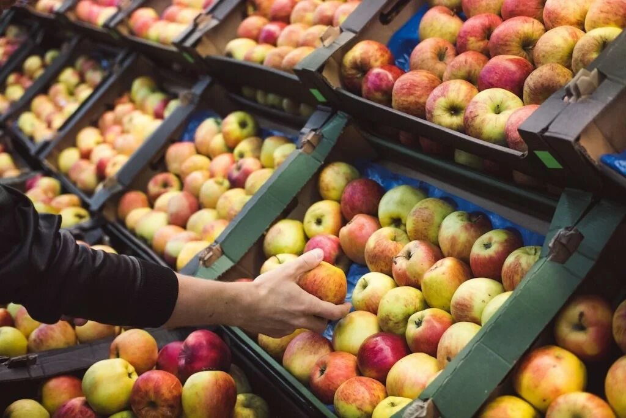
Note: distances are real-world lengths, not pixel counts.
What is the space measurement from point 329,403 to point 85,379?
0.95 m

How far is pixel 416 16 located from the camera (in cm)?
318

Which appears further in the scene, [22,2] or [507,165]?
[22,2]

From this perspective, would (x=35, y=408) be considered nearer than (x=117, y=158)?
Yes

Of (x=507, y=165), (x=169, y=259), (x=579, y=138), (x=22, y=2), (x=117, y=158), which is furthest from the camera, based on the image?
(x=22, y=2)

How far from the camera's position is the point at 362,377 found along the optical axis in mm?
2207

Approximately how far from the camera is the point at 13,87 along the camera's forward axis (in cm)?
693

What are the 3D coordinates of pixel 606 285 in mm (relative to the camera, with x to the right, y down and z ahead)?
(827, 215, 1965)

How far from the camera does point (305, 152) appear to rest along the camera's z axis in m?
3.11

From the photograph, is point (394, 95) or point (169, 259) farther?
point (169, 259)

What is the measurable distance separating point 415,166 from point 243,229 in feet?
2.59

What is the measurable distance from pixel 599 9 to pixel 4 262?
1.94 m

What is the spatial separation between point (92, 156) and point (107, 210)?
0.89m

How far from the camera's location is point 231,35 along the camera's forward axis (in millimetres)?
4219

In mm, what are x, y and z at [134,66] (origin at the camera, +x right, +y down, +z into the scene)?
(-1350, -1079, 5285)

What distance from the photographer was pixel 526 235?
94.8 inches

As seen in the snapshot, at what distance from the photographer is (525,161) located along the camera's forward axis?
82.3 inches

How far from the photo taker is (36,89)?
20.6ft

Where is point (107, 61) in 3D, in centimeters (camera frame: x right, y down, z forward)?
(-178, -128, 606)

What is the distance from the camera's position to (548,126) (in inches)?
74.7

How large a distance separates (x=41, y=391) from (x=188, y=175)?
1.66 m

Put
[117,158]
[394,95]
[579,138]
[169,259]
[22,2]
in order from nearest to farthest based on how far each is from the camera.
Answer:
[579,138] → [394,95] → [169,259] → [117,158] → [22,2]

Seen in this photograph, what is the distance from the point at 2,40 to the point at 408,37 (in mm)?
6222
